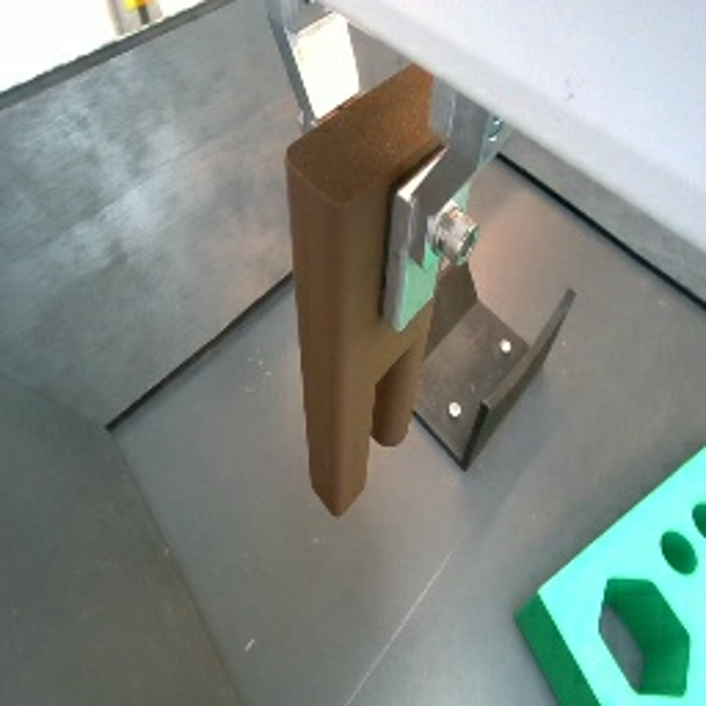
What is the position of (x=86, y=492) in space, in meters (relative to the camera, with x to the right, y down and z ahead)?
(-0.186, 0.074, 0.309)

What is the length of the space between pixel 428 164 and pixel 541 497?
0.956 ft

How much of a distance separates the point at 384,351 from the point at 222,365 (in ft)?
0.89

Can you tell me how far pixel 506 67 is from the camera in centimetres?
7.5

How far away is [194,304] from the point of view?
40.1 centimetres

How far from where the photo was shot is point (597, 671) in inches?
9.69

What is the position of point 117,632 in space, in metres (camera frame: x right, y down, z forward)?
(-0.136, 0.124, 0.256)

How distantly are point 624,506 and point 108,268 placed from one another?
451 mm

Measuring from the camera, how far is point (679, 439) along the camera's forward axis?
1.210 feet

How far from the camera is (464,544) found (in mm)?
330

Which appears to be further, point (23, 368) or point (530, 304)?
point (530, 304)

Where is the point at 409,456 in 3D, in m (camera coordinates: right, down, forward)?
(0.054, 0.063, 0.363)

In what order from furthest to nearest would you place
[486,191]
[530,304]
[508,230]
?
[486,191], [508,230], [530,304]

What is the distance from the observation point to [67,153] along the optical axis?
354mm

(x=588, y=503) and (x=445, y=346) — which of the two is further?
(x=445, y=346)

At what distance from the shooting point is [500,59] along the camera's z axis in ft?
0.25

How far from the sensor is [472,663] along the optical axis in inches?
11.54

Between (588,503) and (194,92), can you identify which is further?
(194,92)

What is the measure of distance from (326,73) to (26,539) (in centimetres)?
26.9

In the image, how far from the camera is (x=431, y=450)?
1.200ft

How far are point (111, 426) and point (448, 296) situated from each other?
31.7 centimetres

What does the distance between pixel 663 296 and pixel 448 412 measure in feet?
0.87

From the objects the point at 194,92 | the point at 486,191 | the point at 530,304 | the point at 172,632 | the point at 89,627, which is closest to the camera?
the point at 89,627
